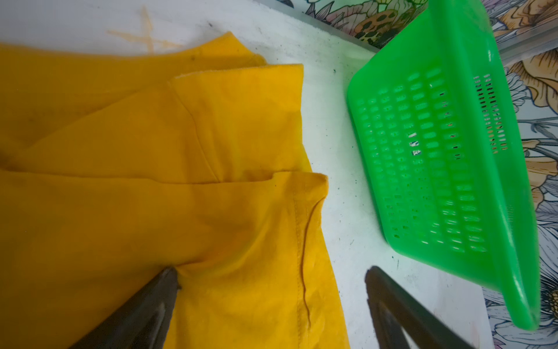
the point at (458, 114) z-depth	5.0 in
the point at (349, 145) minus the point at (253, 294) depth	3.7 in
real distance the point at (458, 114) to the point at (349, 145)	3.6 in
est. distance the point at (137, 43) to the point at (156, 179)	2.7 in
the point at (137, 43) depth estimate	4.1 in
